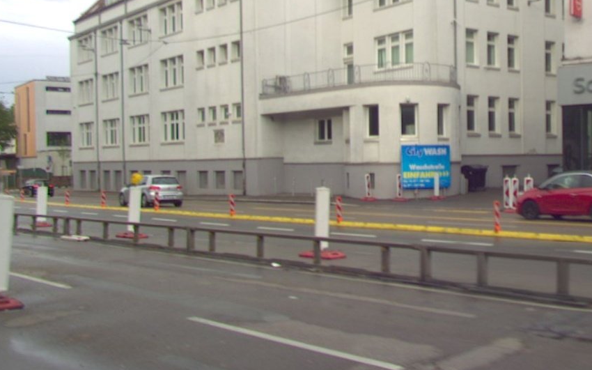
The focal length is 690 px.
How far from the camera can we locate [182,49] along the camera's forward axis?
49581mm

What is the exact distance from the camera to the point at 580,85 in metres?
26.3

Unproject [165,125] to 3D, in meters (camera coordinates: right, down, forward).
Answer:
(-9.43, -4.28, 52.76)

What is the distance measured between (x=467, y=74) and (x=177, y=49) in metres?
21.5

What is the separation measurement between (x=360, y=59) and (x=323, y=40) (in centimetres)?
281

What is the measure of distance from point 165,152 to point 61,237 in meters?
34.8

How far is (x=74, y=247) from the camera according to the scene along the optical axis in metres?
15.4

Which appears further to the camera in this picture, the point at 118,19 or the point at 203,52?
the point at 118,19

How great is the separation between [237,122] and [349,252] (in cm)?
3121

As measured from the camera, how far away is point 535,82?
42.1 meters

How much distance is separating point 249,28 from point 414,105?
12.7m

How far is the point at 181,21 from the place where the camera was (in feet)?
162

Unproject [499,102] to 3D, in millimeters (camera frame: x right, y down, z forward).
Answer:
(12221, -4801, 40498)

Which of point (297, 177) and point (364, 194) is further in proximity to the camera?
point (297, 177)

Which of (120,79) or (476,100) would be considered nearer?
(476,100)

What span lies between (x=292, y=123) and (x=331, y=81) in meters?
4.65

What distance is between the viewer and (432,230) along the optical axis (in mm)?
16052

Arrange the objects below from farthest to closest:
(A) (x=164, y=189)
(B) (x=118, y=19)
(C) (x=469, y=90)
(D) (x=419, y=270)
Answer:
1. (B) (x=118, y=19)
2. (C) (x=469, y=90)
3. (A) (x=164, y=189)
4. (D) (x=419, y=270)

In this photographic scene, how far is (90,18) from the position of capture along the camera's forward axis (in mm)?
64393

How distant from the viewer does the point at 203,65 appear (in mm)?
47129

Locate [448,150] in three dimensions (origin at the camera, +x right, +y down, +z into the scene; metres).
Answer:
(7.80, -1.74, 34.78)

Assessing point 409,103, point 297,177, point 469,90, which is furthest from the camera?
point 297,177

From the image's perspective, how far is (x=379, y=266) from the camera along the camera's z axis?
11.0m
